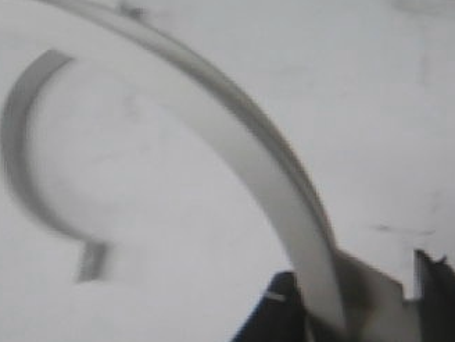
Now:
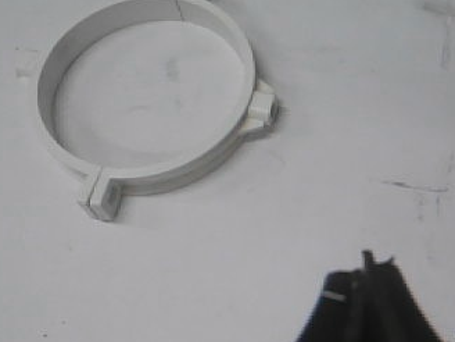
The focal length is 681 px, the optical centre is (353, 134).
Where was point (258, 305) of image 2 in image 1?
out of view
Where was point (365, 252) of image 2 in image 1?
hidden
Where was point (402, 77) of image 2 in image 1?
[380, 98]
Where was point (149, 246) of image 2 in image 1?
[138, 311]
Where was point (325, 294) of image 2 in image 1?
on the gripper
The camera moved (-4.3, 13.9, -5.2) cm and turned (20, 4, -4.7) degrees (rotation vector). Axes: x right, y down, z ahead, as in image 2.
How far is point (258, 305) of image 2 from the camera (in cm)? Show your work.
In image 1: out of view, so can't triangulate
Depth ≈ 33.3 cm
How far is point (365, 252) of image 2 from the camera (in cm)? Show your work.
In image 1: hidden, so can't triangulate
Depth ≈ 34.6 cm
